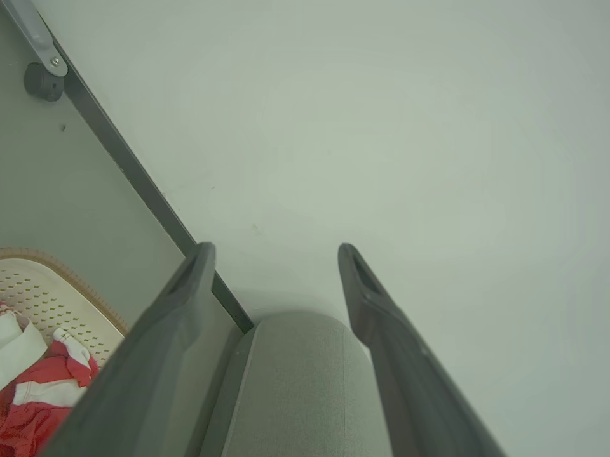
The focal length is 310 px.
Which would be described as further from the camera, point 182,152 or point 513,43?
point 182,152

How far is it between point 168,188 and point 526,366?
40.65 inches

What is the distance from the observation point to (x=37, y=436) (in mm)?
300

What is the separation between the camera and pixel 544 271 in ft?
2.26

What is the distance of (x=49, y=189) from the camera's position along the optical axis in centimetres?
45.7

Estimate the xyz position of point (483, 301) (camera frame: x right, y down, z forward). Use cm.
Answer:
(41.8, 17.2, 74.2)

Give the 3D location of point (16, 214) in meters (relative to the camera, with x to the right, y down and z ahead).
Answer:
(-0.421, -0.022, 0.398)

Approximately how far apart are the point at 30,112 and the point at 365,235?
2.148 feet

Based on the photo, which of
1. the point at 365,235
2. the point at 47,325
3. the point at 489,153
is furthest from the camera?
the point at 365,235

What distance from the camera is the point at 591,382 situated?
0.87 m

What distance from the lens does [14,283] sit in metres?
0.31

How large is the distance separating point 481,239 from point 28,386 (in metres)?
0.79

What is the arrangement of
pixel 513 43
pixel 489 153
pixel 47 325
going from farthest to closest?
pixel 489 153 → pixel 513 43 → pixel 47 325

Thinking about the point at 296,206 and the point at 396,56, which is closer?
the point at 396,56

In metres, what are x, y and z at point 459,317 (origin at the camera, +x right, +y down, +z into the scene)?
(0.379, 0.218, 0.774)

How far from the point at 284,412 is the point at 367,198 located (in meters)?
0.44

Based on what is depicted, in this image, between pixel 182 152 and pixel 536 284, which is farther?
pixel 536 284

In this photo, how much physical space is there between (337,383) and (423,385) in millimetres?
620

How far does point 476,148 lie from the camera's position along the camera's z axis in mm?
564

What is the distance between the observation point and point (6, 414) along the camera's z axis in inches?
11.54

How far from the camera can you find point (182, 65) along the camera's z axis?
20.07 inches

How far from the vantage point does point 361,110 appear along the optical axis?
541mm

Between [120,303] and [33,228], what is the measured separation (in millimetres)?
193
